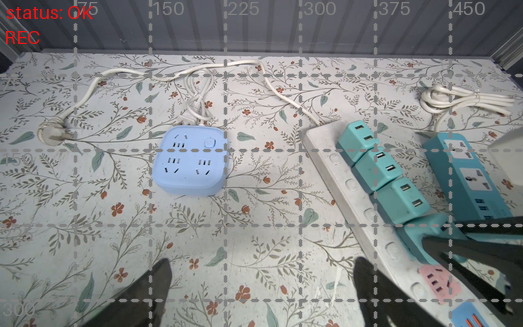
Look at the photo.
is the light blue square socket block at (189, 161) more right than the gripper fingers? No
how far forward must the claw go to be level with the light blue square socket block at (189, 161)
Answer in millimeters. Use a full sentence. Measured along the approach axis, the fingertips are short of the light blue square socket block at (189, 161) by 171 millimetres.
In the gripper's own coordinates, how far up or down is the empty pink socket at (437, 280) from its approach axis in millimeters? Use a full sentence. Looking through the wrist camera, the vertical separation between the gripper's forward line and the empty pink socket at (437, 280) is 115 millimetres down.
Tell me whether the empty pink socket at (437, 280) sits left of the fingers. No
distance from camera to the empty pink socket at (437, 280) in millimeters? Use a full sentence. The camera is separated from the empty pink socket at (437, 280) by 206 millimetres.
